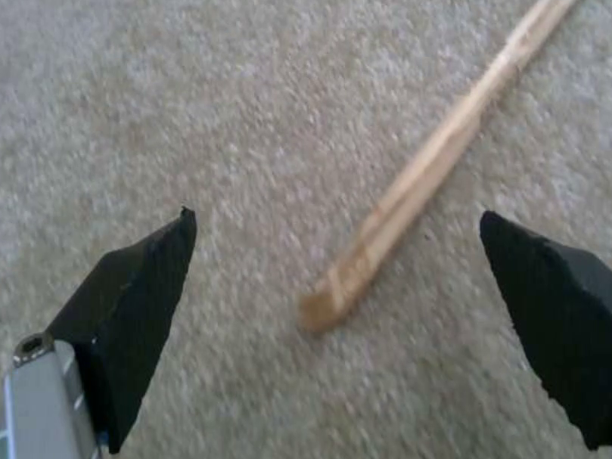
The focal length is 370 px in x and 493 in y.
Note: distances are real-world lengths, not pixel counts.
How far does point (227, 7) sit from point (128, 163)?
113 millimetres

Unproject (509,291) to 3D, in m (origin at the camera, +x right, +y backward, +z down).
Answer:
(0.060, -0.107, 0.014)

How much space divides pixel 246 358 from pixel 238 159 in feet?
0.261

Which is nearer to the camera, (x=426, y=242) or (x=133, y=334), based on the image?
(x=133, y=334)

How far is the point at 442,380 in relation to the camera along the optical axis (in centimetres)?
12.5

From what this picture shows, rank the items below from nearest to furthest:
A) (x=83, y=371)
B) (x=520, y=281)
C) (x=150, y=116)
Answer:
(x=83, y=371)
(x=520, y=281)
(x=150, y=116)

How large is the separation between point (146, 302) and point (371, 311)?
8.1 cm

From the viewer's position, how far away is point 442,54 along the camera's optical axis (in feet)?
0.665

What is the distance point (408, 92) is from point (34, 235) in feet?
0.640

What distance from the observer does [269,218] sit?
16.6 cm

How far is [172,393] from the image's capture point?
135mm

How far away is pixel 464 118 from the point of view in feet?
0.523

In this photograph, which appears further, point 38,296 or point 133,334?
point 38,296

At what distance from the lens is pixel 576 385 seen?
82 millimetres

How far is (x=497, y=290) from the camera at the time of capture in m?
0.137

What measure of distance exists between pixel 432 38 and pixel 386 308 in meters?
0.134

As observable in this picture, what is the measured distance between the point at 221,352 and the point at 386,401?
0.204 ft

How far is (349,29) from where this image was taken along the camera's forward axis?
0.738 feet

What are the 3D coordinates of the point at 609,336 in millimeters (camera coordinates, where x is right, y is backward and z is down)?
(62, -74, 16)

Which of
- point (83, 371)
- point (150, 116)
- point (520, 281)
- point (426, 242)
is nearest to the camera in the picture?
point (83, 371)

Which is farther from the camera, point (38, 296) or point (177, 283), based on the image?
point (38, 296)

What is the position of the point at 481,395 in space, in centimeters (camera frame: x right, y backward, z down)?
(5.8, -12.1, 4.2)

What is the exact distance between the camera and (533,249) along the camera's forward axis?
0.097 meters
